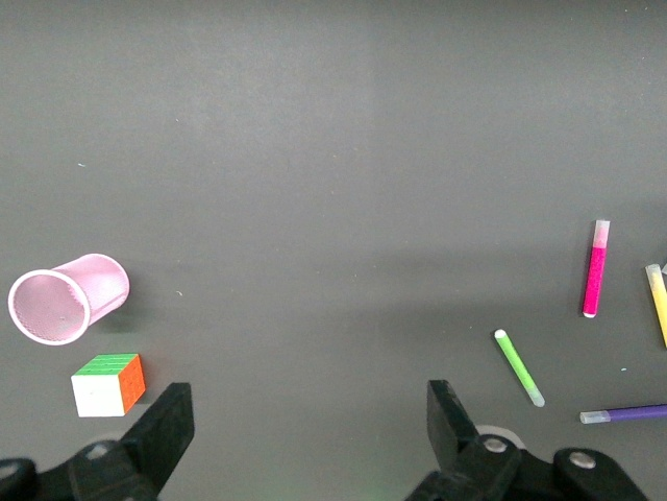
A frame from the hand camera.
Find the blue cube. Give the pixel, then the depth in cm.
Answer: I can't tell, because I don't see any blue cube.
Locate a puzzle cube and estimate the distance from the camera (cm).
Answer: [107, 382], 51.8cm
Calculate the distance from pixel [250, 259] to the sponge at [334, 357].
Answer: This image doesn't seem to have a sponge in it.
